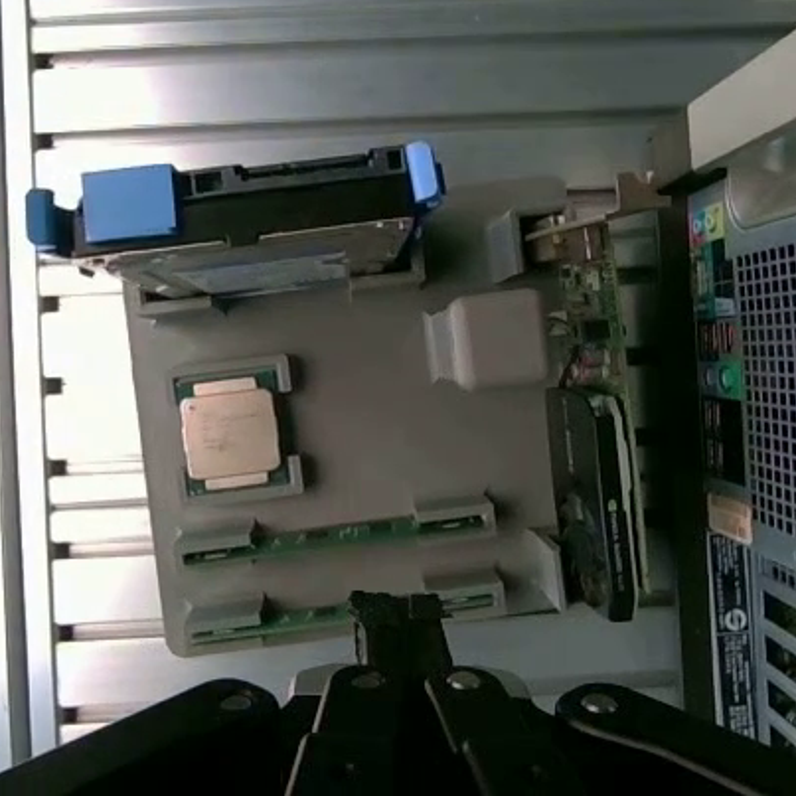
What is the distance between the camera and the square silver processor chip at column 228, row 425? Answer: 35.4 centimeters.
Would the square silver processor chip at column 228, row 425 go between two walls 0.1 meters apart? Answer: Yes.
